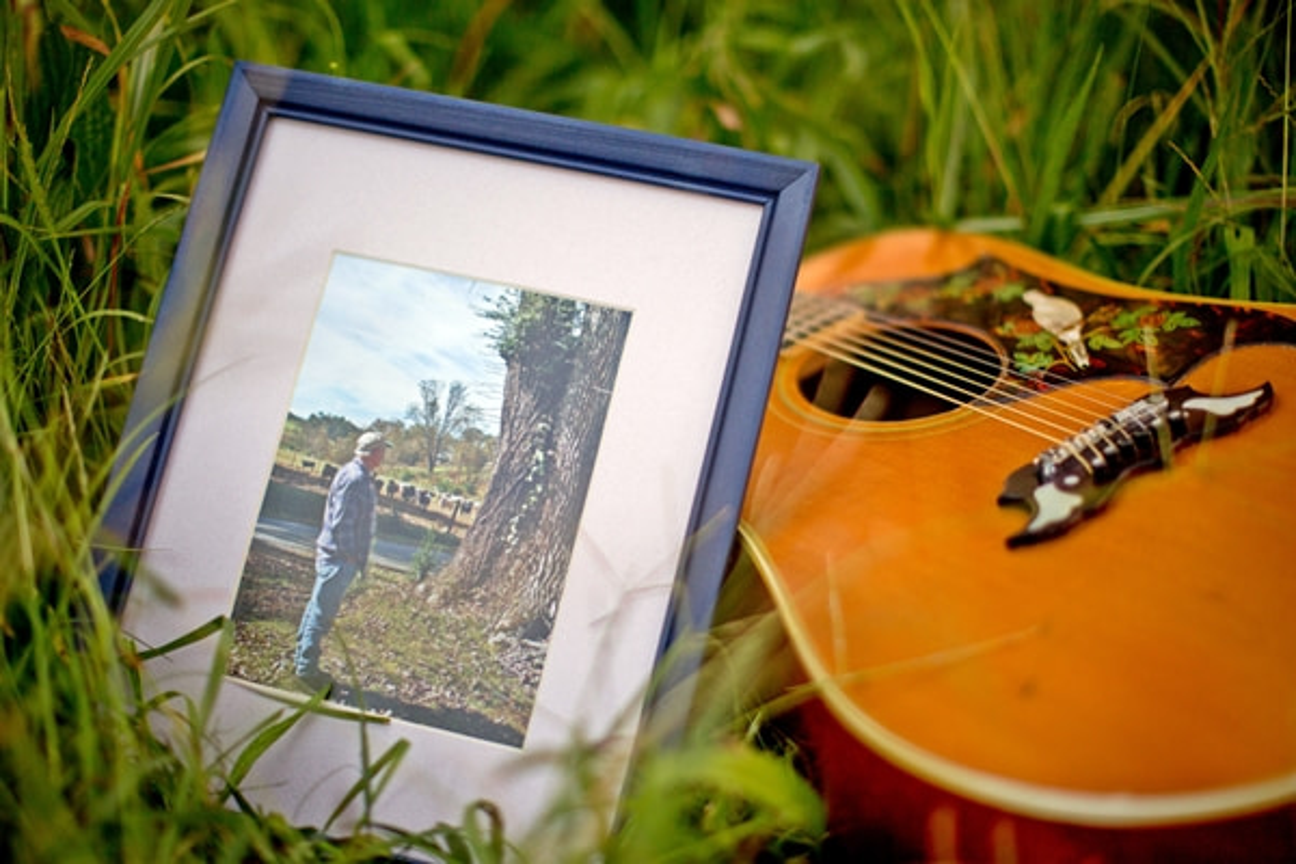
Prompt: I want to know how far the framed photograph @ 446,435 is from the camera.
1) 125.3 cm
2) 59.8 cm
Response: 2) 59.8 cm

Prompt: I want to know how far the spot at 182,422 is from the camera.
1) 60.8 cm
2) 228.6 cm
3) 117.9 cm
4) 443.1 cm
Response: 1) 60.8 cm

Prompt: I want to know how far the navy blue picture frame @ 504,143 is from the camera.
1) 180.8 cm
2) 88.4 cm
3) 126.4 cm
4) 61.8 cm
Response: 4) 61.8 cm

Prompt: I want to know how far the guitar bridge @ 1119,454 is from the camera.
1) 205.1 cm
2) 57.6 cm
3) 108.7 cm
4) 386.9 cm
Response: 2) 57.6 cm

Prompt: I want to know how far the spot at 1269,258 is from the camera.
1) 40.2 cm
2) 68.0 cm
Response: 2) 68.0 cm

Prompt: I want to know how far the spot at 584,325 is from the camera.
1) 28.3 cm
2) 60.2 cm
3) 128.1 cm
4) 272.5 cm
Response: 2) 60.2 cm

